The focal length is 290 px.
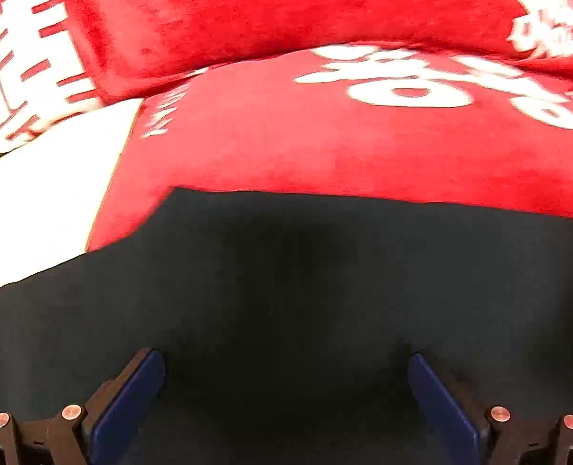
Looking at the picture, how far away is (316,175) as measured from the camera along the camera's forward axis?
0.174m

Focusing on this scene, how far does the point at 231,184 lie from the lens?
18.4cm

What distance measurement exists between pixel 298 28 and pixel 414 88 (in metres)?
0.159

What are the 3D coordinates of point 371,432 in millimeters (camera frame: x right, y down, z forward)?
(32, 73, 87)

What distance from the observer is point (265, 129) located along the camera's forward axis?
212 millimetres

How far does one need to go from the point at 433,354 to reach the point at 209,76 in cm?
34.9

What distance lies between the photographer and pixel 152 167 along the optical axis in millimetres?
218

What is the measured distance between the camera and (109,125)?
0.293 metres

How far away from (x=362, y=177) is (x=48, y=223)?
11.07 inches

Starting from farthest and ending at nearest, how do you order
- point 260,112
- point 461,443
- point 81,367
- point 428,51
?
point 428,51, point 260,112, point 81,367, point 461,443

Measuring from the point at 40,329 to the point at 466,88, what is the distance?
1.270ft

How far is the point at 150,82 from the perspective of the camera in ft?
1.063

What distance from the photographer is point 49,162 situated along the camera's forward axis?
0.932 feet

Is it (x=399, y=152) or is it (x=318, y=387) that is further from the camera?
(x=399, y=152)

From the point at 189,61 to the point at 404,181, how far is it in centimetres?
30.8

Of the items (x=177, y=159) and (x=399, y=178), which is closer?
(x=399, y=178)

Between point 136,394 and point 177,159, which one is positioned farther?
point 177,159

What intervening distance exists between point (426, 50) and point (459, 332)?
34.0 centimetres

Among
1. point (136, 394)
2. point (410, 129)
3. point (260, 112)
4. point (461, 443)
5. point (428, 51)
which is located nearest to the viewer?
point (461, 443)

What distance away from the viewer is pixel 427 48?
11.12 inches

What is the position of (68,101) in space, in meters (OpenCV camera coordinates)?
(-0.327, -0.212, 0.324)

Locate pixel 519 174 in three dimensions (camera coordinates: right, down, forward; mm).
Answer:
(155, -44, 149)

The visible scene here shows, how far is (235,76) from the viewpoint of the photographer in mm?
289
